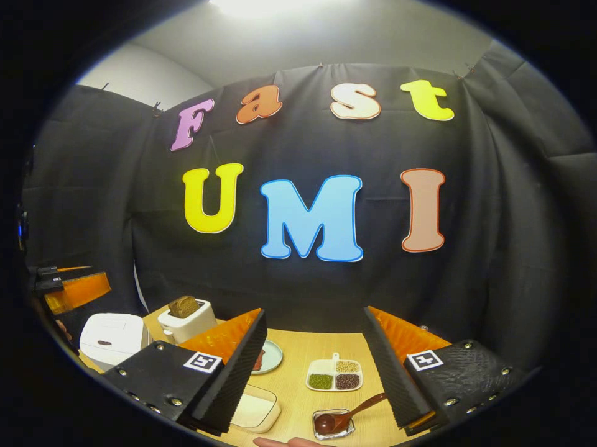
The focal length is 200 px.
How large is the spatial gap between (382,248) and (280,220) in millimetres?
353

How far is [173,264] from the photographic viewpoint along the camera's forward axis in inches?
32.50

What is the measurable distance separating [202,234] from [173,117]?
835mm

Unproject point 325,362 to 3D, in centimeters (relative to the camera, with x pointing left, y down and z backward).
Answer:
(-7.4, 49.7, -47.6)

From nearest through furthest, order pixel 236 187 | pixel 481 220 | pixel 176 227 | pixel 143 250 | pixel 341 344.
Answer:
pixel 481 220 < pixel 341 344 < pixel 236 187 < pixel 176 227 < pixel 143 250

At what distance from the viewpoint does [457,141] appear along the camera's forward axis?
486mm

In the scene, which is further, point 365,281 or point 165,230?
point 165,230

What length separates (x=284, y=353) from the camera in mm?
544

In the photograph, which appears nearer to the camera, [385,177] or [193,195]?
[385,177]

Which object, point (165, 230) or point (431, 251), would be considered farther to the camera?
point (165, 230)

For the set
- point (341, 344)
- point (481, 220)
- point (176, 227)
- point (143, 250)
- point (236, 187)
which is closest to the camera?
point (481, 220)

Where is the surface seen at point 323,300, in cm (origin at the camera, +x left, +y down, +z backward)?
(-8.3, 30.8, -65.2)

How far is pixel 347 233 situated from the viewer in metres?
0.61

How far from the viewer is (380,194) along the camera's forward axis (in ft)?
1.89

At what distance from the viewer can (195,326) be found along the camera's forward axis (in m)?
0.52

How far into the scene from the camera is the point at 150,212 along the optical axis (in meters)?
0.86

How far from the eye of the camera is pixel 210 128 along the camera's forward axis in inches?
30.06

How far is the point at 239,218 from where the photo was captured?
73.0 cm

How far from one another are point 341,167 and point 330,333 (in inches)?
27.25

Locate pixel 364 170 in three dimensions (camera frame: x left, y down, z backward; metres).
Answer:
(-0.208, -0.194, -0.590)

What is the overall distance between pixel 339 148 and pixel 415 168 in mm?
263

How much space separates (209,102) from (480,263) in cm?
142.3

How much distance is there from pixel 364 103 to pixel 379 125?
0.12 metres
